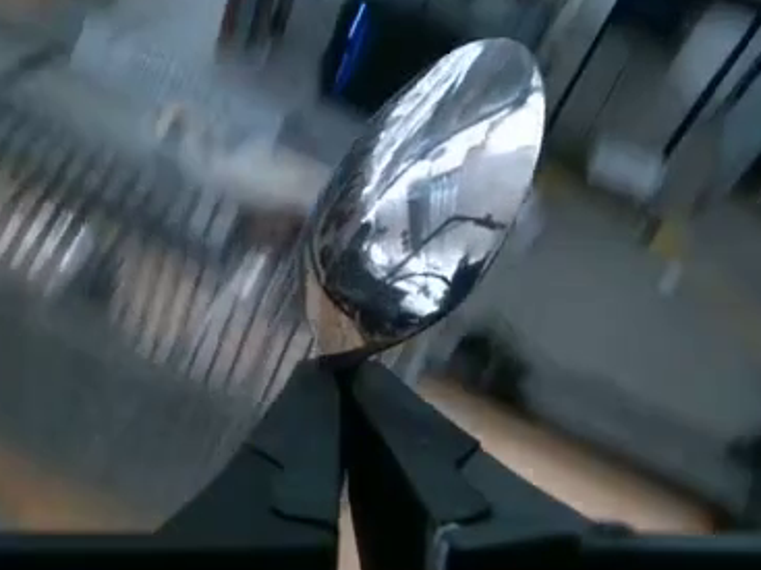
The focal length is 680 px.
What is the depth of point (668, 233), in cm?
288.5
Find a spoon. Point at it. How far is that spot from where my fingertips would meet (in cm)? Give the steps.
Where the fingertips would meet: pixel (349, 388), depth ≈ 10.9 cm
Spoon: pixel (424, 195), depth ≈ 9.2 cm
Forward = object depth - fingertip depth = 9.2 - 10.9 = -1.7 cm
Right of the fingertips ≈ 0.9 cm
Down from the fingertips ≈ -2.9 cm
Straight-line distance = √(forward² + right² + down²) = √((-1.7)² + 0.9² + (-2.9)²) = 3.5 cm
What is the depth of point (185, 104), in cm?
31.8
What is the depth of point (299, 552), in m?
0.04
